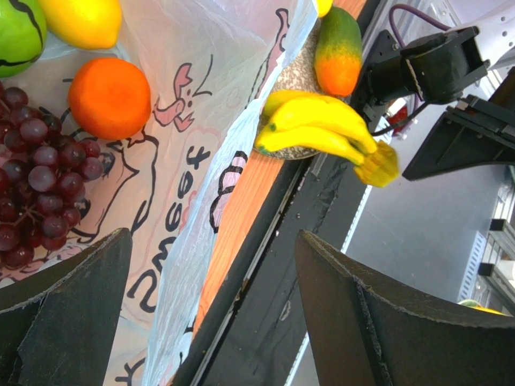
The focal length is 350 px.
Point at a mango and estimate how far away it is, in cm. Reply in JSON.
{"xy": [339, 43], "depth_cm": 45.2}
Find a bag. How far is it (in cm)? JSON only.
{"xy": [211, 47], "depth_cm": 27.0}
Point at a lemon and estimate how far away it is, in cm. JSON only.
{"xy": [84, 22], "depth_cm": 30.0}
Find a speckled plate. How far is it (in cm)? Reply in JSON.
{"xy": [296, 78], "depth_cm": 47.8}
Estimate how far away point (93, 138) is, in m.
0.348
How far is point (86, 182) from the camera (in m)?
0.314
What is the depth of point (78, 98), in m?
0.306
